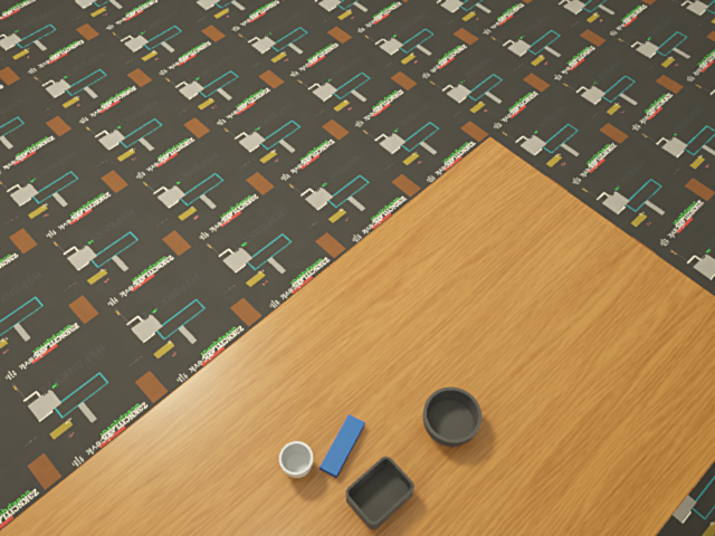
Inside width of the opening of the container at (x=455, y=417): 7.5 cm
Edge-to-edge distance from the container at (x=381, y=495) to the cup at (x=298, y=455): 5.9 cm
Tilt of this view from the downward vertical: 32 degrees
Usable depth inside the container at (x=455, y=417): 3.1 cm
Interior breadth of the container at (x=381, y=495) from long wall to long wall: 5.6 cm
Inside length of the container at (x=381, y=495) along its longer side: 7.5 cm
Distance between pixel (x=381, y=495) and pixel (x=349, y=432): 10.0 cm
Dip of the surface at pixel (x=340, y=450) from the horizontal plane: 0 degrees
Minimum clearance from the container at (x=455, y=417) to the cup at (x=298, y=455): 16.8 cm
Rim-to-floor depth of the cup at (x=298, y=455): 3.3 cm
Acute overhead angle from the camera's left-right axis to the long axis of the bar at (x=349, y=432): 63 degrees
